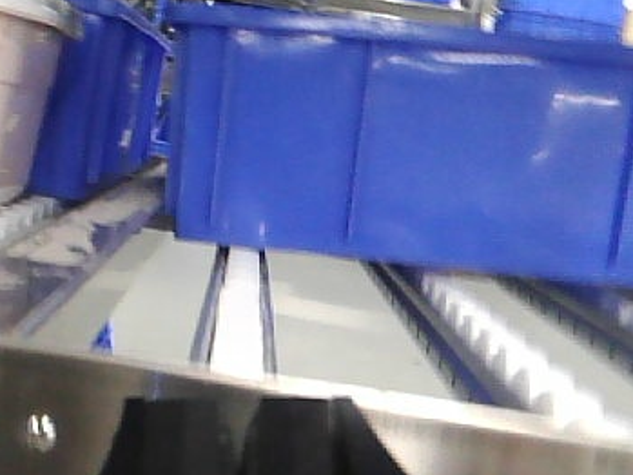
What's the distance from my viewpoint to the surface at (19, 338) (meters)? 0.251 m
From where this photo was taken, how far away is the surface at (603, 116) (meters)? 0.624 m
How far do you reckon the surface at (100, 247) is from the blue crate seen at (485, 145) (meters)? 0.310 m
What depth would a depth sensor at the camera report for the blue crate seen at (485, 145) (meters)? 0.628 m
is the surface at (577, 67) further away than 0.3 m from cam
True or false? true
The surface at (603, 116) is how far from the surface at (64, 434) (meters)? 0.476 m
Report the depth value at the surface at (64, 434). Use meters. 0.251 m
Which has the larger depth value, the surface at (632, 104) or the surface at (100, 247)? the surface at (632, 104)
